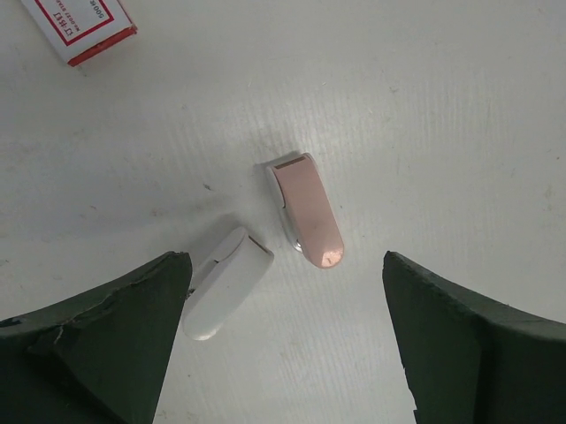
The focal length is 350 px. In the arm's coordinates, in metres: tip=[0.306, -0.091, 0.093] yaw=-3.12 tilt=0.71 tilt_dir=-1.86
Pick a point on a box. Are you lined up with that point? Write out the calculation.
Box: pixel (81, 28)
Going straight down, the gripper lands at: (254, 219)
Offset right in the image ≈ -0.085 m
Offset up in the image ≈ 0.102 m
Image right, in the arm's axes = (cos(yaw), sin(yaw)) = (cos(-3.12), sin(-3.12)) = (-1.000, -0.022)
Image up, in the arm's axes = (-sin(yaw), cos(yaw)) = (0.022, -1.000)
Move = offset right × image right + offset up × image up = -0.085 × (-1.000, -0.022) + 0.102 × (0.022, -1.000) = (0.087, -0.100) m
Goal = tip + move = (0.306, -0.091) + (0.087, -0.100) = (0.393, -0.191) m
Length of the move = √(0.087² + (-0.100)²) = 0.133 m
Lined up (within 0.02 m)? 0.133 ≥ 0.02, so no
